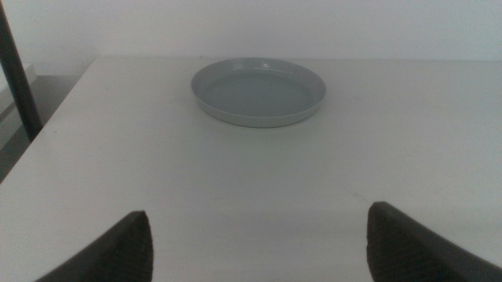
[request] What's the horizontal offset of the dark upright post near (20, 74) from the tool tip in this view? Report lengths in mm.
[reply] Left by 254 mm
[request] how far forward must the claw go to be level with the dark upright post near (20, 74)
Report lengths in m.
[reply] Approximately 0.286 m
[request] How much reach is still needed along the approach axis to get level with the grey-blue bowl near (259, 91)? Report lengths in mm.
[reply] Approximately 417 mm
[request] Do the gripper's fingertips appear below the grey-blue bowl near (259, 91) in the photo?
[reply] Yes
